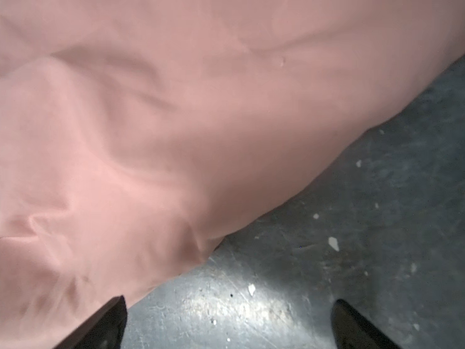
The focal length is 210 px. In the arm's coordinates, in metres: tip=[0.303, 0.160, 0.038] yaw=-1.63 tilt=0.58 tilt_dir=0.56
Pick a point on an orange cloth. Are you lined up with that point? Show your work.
Orange cloth: pixel (167, 114)
Where the gripper would land: (245, 281)
Gap right in the picture ≈ -0.038 m
Gap up in the picture ≈ 0.089 m
Picture right, in the arm's axes = (cos(yaw), sin(yaw)) = (cos(-1.63), sin(-1.63)) = (-0.059, -0.998)
Picture up, in the arm's axes = (-sin(yaw), cos(yaw)) = (0.998, -0.059)
Move = gap right × picture right + gap up × picture up = -0.038 × (-0.059, -0.998) + 0.089 × (0.998, -0.059) = (0.091, 0.033) m
Target = tip + move = (0.303, 0.160) + (0.091, 0.033) = (0.394, 0.193) m
Length of the move = √(0.091² + 0.033²) = 0.097 m
Lined up (within 0.02 m)? 0.097 ≥ 0.02, so no
